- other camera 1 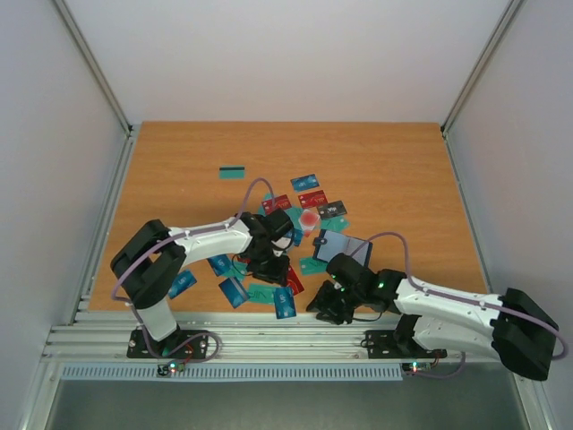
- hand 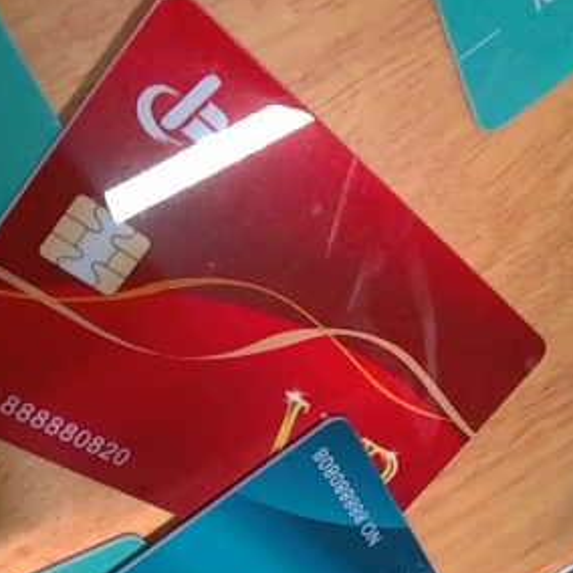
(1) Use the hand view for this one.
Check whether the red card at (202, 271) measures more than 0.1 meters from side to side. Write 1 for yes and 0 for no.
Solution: 0
